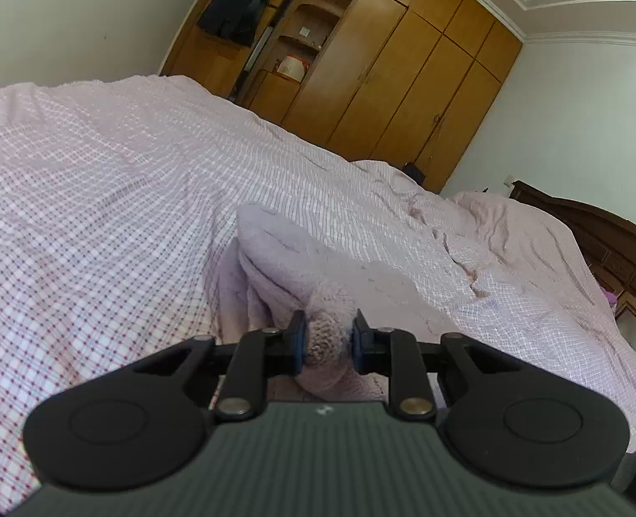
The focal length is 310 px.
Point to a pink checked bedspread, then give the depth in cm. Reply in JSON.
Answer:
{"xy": [112, 184], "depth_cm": 25.5}

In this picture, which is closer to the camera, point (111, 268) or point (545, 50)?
point (111, 268)

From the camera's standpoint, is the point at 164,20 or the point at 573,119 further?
the point at 164,20

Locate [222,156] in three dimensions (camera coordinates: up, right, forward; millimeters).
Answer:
(179, -170, 514)

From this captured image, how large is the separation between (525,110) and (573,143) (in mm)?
832

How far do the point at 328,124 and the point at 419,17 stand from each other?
1544 mm

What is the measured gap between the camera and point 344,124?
2796 mm

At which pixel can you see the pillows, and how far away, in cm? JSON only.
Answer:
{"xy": [530, 234], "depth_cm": 129.2}

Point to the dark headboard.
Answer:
(605,234)

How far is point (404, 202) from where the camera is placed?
4.285 feet

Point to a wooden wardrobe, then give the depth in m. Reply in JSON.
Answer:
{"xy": [404, 75], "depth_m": 2.634}

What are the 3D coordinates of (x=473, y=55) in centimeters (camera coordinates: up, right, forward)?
(222.0, 171.0, 258.2)

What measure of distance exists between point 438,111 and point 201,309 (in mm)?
3384

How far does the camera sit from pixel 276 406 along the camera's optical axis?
6.5 centimetres

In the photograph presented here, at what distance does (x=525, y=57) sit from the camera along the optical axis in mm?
2431

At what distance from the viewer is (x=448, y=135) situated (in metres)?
3.022

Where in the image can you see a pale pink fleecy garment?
(287, 259)

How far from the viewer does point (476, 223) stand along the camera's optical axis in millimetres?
1504

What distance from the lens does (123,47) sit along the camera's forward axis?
1891 millimetres

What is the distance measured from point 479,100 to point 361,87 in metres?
1.442

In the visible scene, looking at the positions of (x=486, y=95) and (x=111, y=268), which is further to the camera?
(x=486, y=95)

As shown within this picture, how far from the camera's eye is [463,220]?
56.10 inches
